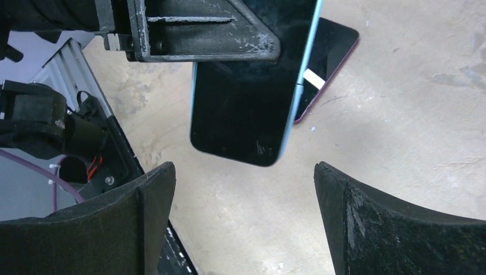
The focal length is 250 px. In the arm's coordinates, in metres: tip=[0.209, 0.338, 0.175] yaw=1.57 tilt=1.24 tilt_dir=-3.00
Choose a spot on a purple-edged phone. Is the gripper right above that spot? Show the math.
Purple-edged phone: pixel (336, 38)
Going straight down, the gripper lands at: (298, 193)
Error right in the picture: about 0.065 m
Error up in the picture: about 0.193 m
Picture right, in the arm's axes = (cos(yaw), sin(yaw)) = (cos(1.57), sin(1.57)) = (0.001, 1.000)
Picture up, in the arm's axes = (-sin(yaw), cos(yaw)) = (-1.000, 0.001)
Move = error right * picture right + error up * picture up = 0.065 * (0.001, 1.000) + 0.193 * (-1.000, 0.001) = (-0.193, 0.065) m
Target = tip + move = (0.209, 0.338) + (-0.193, 0.065) = (0.016, 0.403) m
Length of the move = sqrt((-0.193)^2 + 0.065^2) = 0.204 m
Lined up (within 0.02 m)? 0.204 >= 0.02, so no
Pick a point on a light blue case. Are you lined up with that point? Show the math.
Light blue case: pixel (299, 85)
Going straight down, the gripper lands at: (298, 193)
Error right in the picture: about 0.034 m
Error up in the picture: about 0.054 m
Picture right, in the arm's axes = (cos(yaw), sin(yaw)) = (cos(1.57), sin(1.57)) = (0.001, 1.000)
Picture up, in the arm's axes = (-sin(yaw), cos(yaw)) = (-1.000, 0.001)
Move = error right * picture right + error up * picture up = 0.034 * (0.001, 1.000) + 0.054 * (-1.000, 0.001) = (-0.054, 0.034) m
Target = tip + move = (0.209, 0.338) + (-0.054, 0.034) = (0.155, 0.372) m
Length of the move = sqrt((-0.054)^2 + 0.034^2) = 0.064 m
Lined up (within 0.02 m)? 0.064 >= 0.02, so no
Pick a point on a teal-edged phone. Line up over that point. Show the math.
Teal-edged phone: pixel (247, 93)
Going straight down, the gripper lands at: (298, 193)
Error right in the picture: about -0.001 m
Error up in the picture: about 0.053 m
Picture right, in the arm's axes = (cos(yaw), sin(yaw)) = (cos(1.57), sin(1.57)) = (0.001, 1.000)
Picture up, in the arm's axes = (-sin(yaw), cos(yaw)) = (-1.000, 0.001)
Move = error right * picture right + error up * picture up = -0.001 * (0.001, 1.000) + 0.053 * (-1.000, 0.001) = (-0.053, -0.001) m
Target = tip + move = (0.209, 0.338) + (-0.053, -0.001) = (0.156, 0.337) m
Length of the move = sqrt((-0.053)^2 + (-0.001)^2) = 0.053 m
Already lined up (within 0.02 m)? 0.053 >= 0.02, so no
